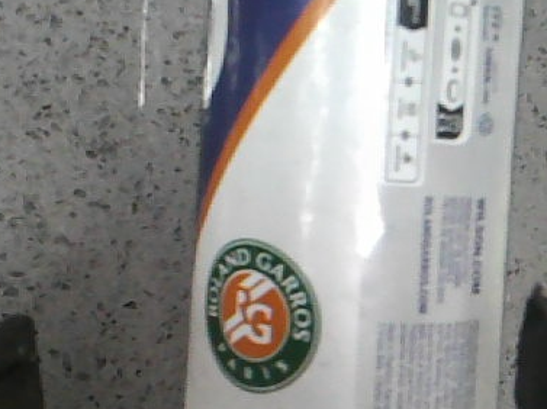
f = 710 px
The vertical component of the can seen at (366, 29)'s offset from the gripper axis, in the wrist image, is 5 cm up.
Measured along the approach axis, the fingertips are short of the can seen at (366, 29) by 2 cm.
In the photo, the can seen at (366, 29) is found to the right of the gripper.
